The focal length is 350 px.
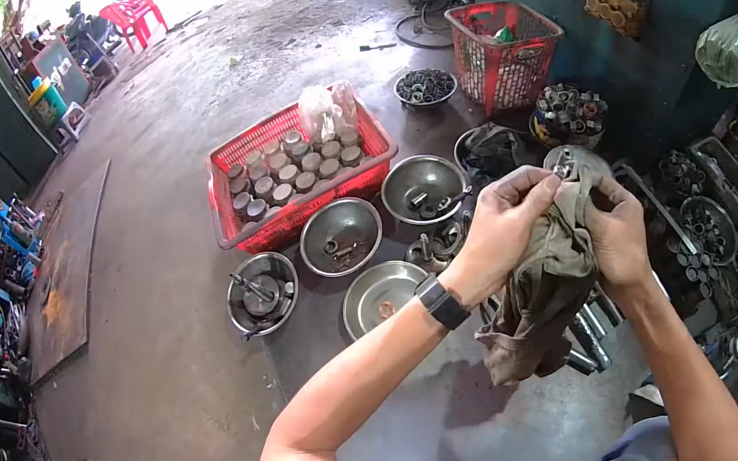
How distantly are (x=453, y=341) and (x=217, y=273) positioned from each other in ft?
2.060

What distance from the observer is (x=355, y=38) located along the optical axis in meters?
1.352

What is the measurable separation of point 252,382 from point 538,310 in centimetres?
68.0

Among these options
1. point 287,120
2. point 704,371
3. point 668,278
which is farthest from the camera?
point 287,120

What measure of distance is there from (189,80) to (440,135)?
1.456 m

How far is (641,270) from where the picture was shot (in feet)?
0.721

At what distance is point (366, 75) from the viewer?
1190mm

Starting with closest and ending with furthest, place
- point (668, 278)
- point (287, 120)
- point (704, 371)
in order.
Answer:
point (704, 371)
point (668, 278)
point (287, 120)

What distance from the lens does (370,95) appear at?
1.096 m

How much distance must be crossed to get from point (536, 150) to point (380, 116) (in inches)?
19.53

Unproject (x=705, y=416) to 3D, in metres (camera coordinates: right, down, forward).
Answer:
(0.269, 0.155, 0.151)

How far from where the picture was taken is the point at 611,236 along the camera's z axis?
234mm

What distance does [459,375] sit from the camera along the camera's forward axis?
0.622m

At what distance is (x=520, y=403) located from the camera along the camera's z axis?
1.842ft

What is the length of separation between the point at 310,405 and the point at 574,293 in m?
0.281

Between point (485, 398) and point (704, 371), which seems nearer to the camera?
point (704, 371)

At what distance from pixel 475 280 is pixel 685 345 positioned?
202 mm

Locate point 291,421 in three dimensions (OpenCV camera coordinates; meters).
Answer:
(-0.078, 0.170, 0.278)

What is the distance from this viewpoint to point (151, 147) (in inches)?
53.16

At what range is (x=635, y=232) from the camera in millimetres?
232

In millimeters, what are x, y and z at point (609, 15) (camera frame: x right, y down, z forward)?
(497, -502, 525)

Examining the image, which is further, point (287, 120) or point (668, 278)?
point (287, 120)
